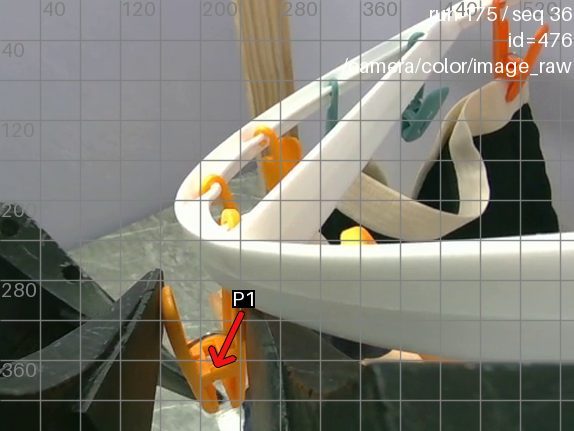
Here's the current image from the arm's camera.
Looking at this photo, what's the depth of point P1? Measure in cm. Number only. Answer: 14.5
